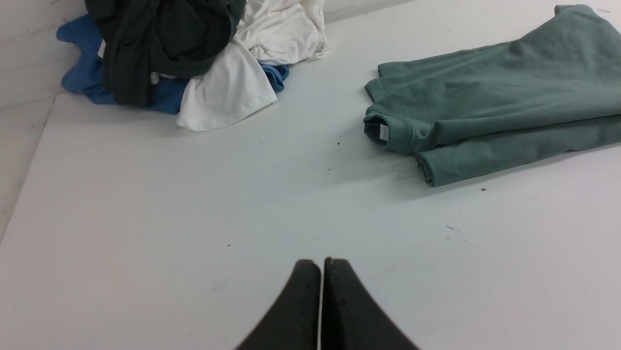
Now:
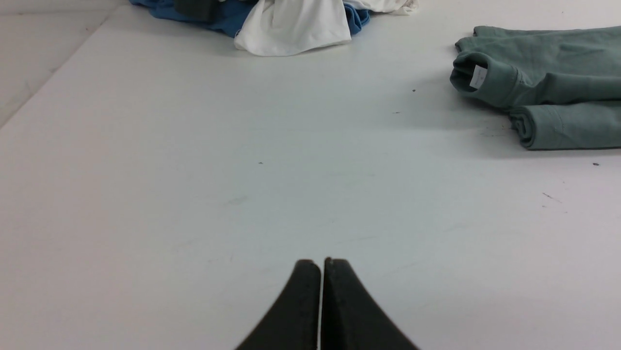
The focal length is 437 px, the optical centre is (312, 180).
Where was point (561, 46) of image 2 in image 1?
[446, 84]
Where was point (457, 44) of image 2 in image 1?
[366, 87]
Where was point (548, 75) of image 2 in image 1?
[436, 123]
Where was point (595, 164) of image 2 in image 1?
[483, 190]
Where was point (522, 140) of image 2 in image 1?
[426, 180]
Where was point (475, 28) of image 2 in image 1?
[379, 66]
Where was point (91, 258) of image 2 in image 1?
out of view
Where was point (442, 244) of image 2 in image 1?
[378, 290]
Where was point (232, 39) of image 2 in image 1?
[173, 117]
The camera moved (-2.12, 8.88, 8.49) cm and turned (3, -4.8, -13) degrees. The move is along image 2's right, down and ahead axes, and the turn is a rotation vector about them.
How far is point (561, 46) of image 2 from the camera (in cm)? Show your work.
Same point in image 1: (446, 84)
Lens distortion: small
With the camera's turn undone = (446, 84) rotated by (-3, 4.8, 13) degrees = (502, 142)
Parallax in y = 142 - 46 = 96 px
Pixels from centre = 142 - 180 = -38 px
Depth = (focal length * move down - pixels from centre * move ahead) / parallax = (437 * 8.88 - (-38) * 8.49) / 96 = (3880.56 - (-322.62)) / 96 = 4203.18 / 96 = 43.8 cm
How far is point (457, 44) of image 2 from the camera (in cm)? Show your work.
Same point in image 1: (366, 87)
Lens distortion: small
With the camera's turn undone = (366, 87) rotated by (-3, 4.8, 13) degrees = (420, 128)
Parallax in y = 128 - 44 = 84 px
Pixels from centre = 128 - 180 = -52 px
Depth = (focal length * move down - pixels from centre * move ahead) / parallax = (437 * 8.88 - (-52) * 8.49) / 84 = (3880.56 - (-441.48)) / 84 = 4322.04 / 84 = 51.5 cm
